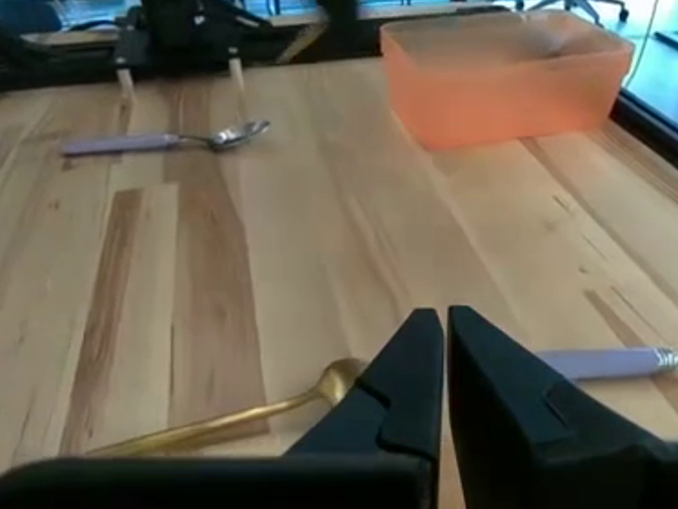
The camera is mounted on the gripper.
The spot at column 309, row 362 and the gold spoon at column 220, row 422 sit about 5.2 centimeters from each other.
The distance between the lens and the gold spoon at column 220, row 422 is 26.7 centimeters.
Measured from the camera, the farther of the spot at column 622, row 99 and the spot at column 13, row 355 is the spot at column 622, row 99.
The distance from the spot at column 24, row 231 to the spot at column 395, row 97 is 29.7 centimeters.
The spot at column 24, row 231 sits 39.8 centimeters from the camera.
